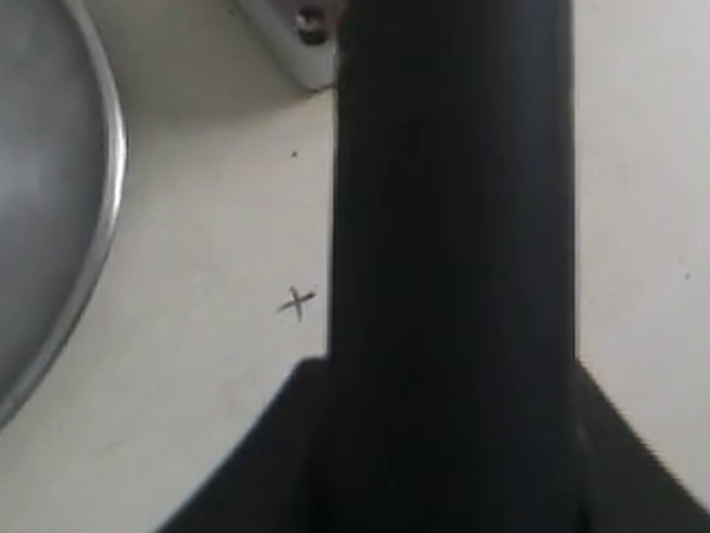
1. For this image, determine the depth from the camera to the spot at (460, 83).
About 7.7 centimeters
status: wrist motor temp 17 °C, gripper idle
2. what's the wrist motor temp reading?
The wrist motor temperature is 17 °C.
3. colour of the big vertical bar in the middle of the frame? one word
Black
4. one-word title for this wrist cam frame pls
Tabletop
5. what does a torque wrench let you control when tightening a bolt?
How much torque is applied
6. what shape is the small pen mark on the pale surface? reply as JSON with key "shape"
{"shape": "cross"}
